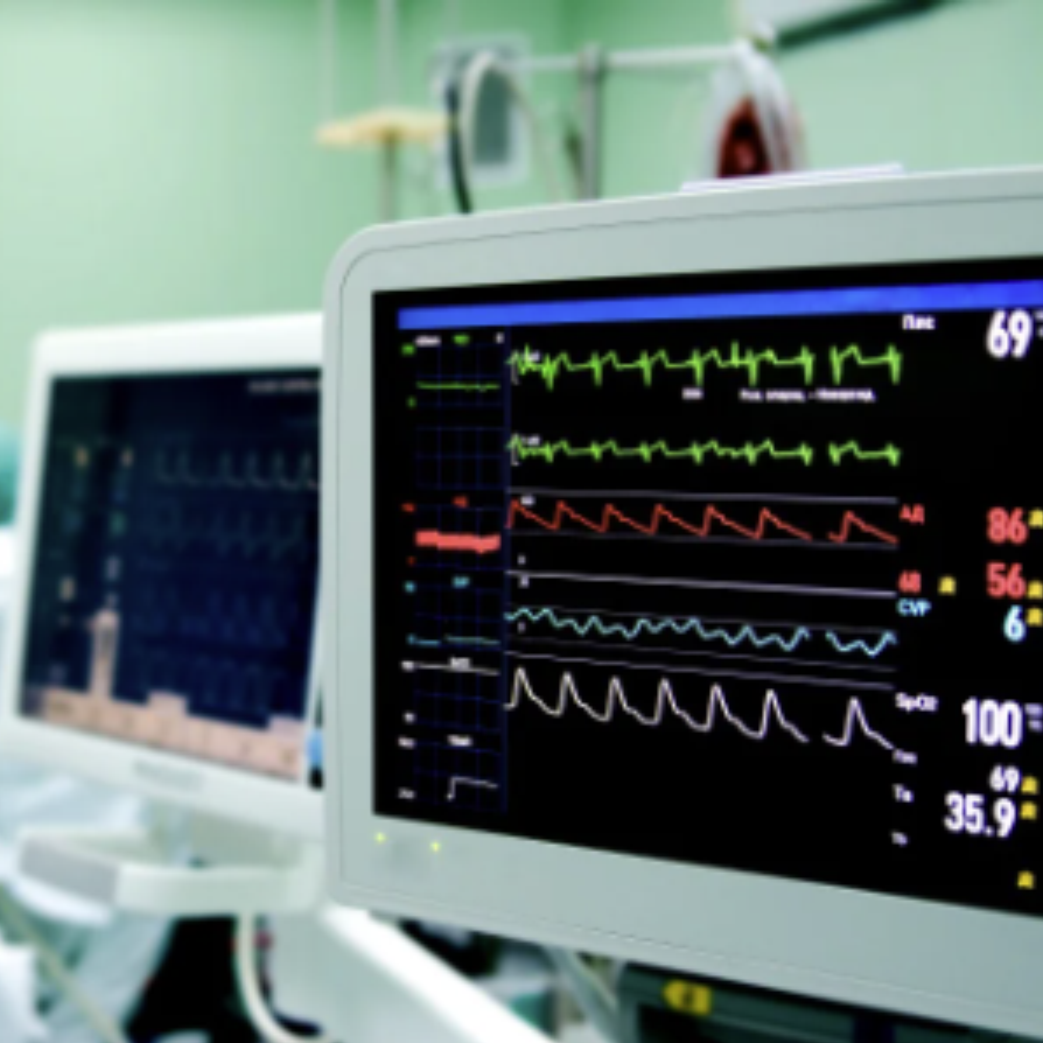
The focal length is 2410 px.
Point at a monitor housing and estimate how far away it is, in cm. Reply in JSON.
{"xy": [176, 568], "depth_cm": 170.1}
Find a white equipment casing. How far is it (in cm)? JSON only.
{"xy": [110, 750], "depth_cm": 172.3}
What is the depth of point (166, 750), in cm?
168.7
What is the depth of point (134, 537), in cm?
172.8
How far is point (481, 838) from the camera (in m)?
1.302
